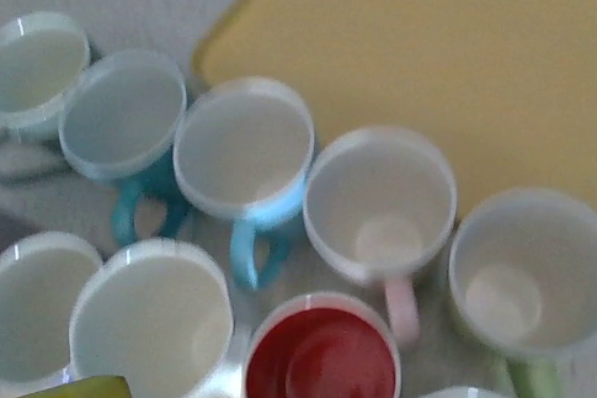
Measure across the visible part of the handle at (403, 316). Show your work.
Real size ≈ 3.4 cm
Endpoints: (396, 279), (409, 344)
Size in pixels = sqrt((409 - 396)^2 + (344 - 279)^2) = 66 px
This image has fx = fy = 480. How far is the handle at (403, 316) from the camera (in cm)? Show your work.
Depth = focal length * real size / size in pixels = 480 * 3.4 / 66 = 24.7 cm
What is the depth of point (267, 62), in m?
0.415
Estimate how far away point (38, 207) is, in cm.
39.3
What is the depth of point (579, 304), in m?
0.253
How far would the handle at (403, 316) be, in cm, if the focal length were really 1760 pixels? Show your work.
Depth = focal length * real size / size in pixels = 1760 * 3.4 / 66 = 90.7 cm
